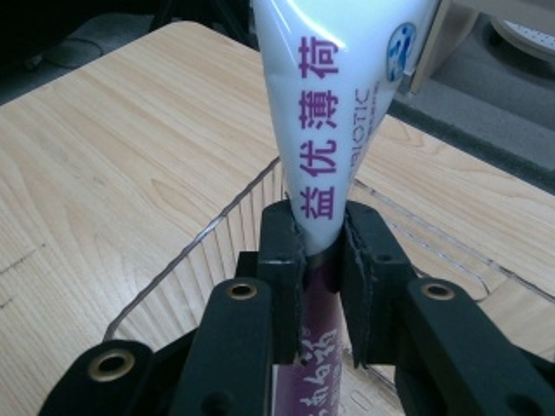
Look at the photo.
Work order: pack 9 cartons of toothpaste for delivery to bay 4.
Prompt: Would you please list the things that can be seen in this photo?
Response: In view are a white and purple tube, a black two-jaw gripper, a clear ribbed tray and a light wood tabletop.

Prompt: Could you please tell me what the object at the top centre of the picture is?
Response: It is a white and purple squeeze tube with purple Chinese characters on it, which looks like toothpaste.

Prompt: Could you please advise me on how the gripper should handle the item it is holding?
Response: Please hold it with a gentle but steady grip, as squeezing too hard could push out its contents.

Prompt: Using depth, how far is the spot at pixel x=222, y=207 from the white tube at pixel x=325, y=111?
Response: 19 cm

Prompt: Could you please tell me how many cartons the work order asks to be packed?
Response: The work order asks for 9 cartons to be packed.

